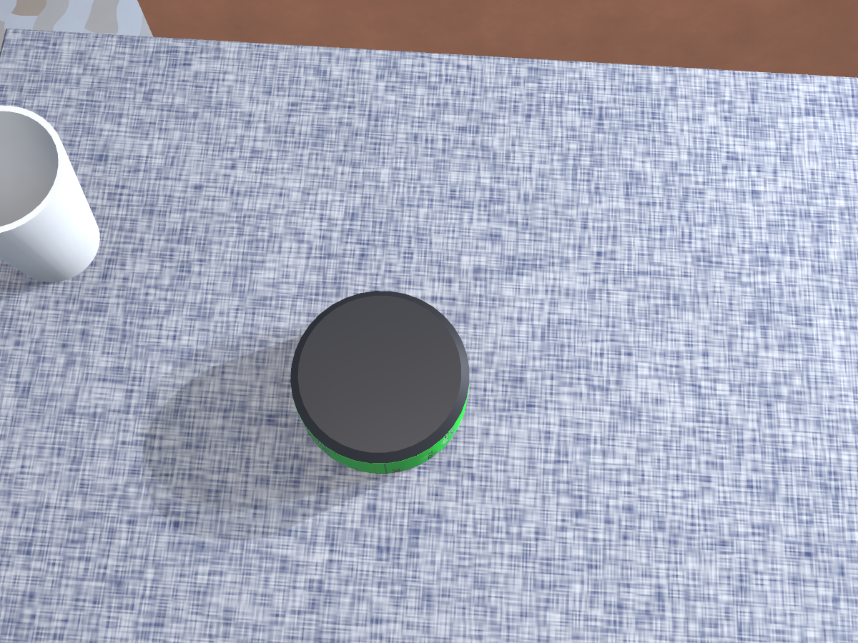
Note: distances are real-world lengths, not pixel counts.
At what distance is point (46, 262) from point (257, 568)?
0.18 m

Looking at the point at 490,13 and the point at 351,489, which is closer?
the point at 351,489

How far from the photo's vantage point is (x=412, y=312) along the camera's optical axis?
0.48 m

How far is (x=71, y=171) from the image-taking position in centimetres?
46.4

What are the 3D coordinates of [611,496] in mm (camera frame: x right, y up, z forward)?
(89, -85, 485)

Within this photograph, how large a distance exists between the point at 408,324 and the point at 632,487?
13.6 centimetres

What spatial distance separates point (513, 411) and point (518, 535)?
61mm

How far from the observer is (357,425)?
0.46m

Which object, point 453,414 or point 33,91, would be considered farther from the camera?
point 33,91

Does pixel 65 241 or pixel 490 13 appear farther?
pixel 490 13

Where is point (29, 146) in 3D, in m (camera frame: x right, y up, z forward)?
(-0.194, 0.085, 0.484)

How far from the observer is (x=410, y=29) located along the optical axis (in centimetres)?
84.1

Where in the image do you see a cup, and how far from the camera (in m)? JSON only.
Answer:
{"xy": [24, 184], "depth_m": 0.510}

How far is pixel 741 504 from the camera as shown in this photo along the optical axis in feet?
1.59

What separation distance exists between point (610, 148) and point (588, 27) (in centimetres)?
31.4

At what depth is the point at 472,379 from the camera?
19.84 inches

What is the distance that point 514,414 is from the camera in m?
0.50

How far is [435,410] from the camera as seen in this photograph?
18.22 inches
